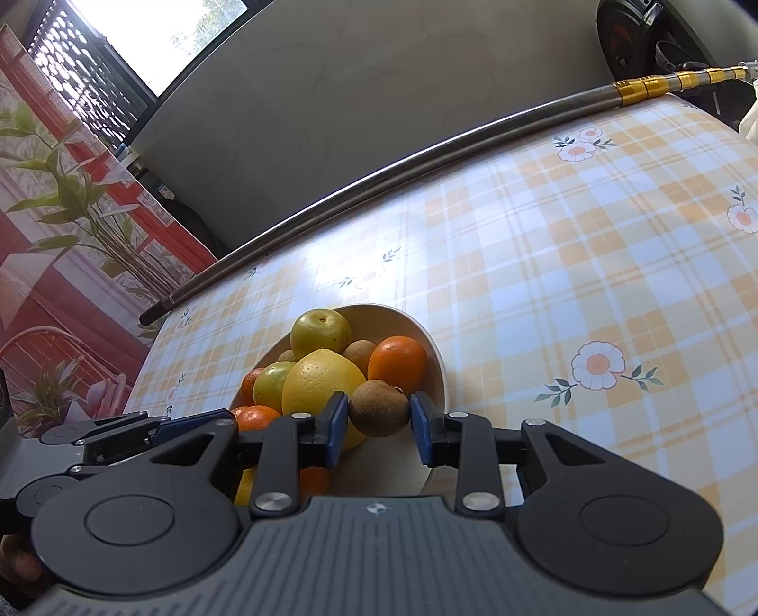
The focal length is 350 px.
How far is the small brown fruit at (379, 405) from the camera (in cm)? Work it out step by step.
Actual size ~ 2.2 cm
Endpoints: (379, 380), (379, 438)
Apparent size = 438 - 380 = 58 px
Depth = focal length * actual size / apparent size = 350 * 2.2 / 58 = 13.3 cm
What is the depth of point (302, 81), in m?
1.136
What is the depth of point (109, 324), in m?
0.775
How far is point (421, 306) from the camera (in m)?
0.267
